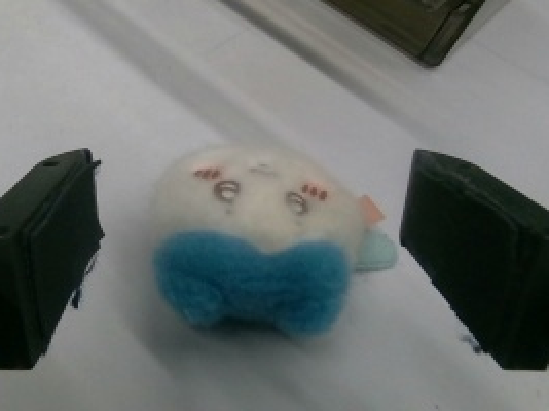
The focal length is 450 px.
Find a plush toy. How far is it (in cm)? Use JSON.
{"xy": [268, 233], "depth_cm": 12.0}
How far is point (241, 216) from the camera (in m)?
0.12
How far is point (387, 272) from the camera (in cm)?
15.6
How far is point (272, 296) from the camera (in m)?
0.12
